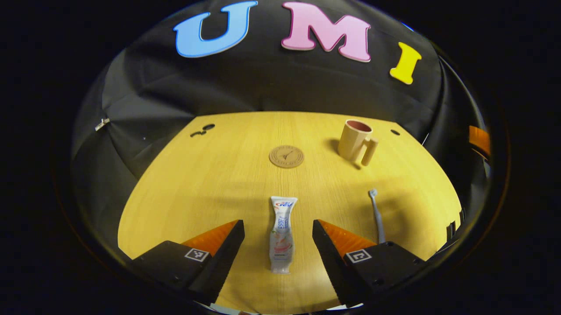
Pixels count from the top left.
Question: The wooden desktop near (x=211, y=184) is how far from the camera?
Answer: Approximately 28.5 cm.

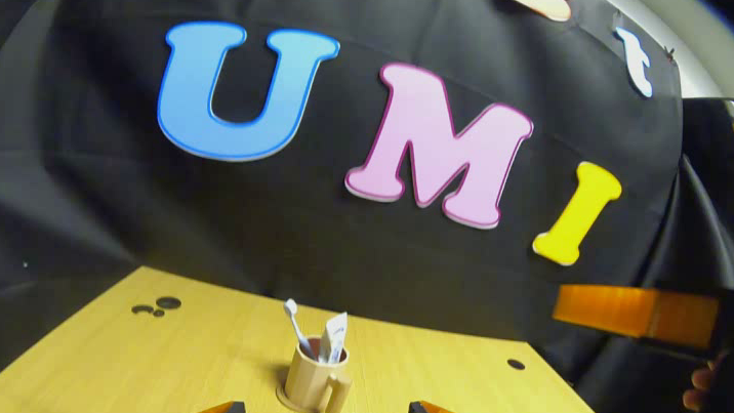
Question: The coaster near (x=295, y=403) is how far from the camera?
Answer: Approximately 37.8 cm.

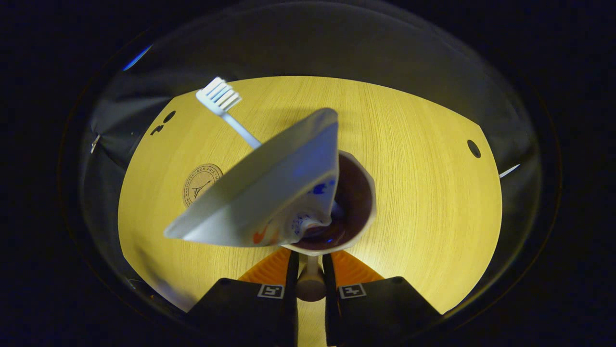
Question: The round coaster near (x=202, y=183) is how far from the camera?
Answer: Approximately 21.2 cm.

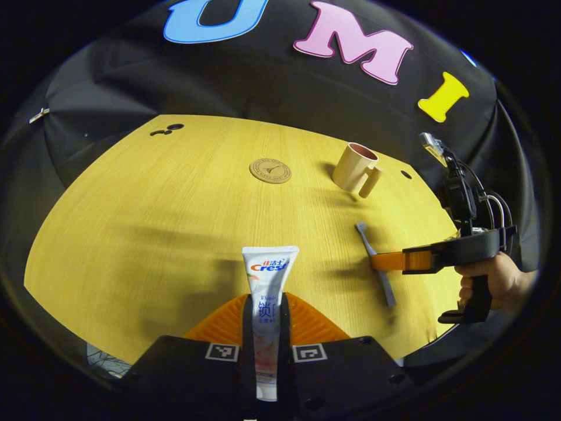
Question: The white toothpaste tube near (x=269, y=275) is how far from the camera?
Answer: Approximately 14.1 cm.

